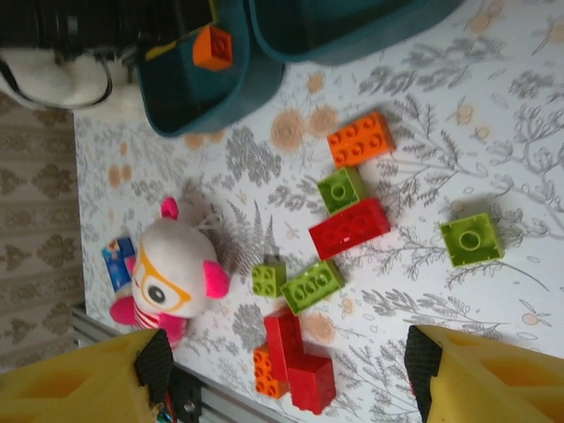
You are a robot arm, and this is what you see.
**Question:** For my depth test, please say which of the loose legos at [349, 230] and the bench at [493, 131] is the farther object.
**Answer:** The loose legos.

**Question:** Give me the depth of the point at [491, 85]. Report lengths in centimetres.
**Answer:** Approximately 23.7 cm.

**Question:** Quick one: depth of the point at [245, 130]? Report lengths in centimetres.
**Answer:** Approximately 38.0 cm.

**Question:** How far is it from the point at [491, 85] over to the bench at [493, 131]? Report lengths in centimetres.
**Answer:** Approximately 3.2 cm.

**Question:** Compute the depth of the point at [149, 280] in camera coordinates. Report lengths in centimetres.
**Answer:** Approximately 36.7 cm.

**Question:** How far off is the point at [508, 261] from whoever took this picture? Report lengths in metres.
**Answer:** Approximately 0.239 m.

